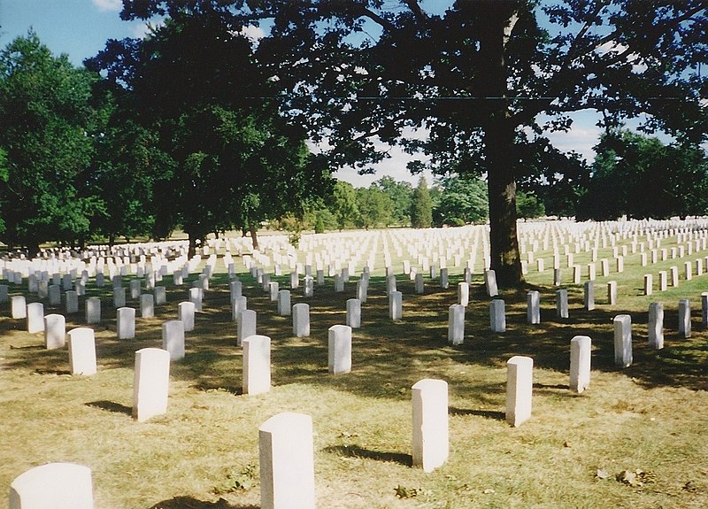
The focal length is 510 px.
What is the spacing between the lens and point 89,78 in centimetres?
3978

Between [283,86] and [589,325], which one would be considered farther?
[283,86]

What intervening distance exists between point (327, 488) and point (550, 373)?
4259 mm

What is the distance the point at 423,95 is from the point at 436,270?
879cm

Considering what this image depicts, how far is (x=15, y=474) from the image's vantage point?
14.3ft

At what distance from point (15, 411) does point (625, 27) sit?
13649 millimetres

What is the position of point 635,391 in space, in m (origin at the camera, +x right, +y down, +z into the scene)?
(3.43, 1.67, 6.26)

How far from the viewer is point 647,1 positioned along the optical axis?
37.6ft

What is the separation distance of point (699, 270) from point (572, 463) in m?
15.3

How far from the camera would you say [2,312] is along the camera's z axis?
533 inches

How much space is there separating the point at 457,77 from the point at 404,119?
178cm

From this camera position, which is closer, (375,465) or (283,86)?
(375,465)

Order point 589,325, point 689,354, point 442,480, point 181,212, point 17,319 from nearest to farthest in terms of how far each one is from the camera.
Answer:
point 442,480, point 689,354, point 589,325, point 17,319, point 181,212

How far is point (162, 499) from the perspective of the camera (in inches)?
155

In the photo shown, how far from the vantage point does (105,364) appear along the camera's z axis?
8.04 meters

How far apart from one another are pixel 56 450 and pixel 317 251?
29.3 m

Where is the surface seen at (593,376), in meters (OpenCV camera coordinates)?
(3.21, 1.64, 6.90)

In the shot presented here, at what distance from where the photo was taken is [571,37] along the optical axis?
13.0m

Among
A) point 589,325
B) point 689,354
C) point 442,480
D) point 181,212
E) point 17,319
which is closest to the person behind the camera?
point 442,480

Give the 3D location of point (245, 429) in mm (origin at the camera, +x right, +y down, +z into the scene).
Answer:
(-1119, 1809, 5312)

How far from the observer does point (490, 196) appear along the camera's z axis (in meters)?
14.5

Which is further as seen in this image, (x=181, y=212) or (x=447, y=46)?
(x=181, y=212)

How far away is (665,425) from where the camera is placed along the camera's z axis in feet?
17.1
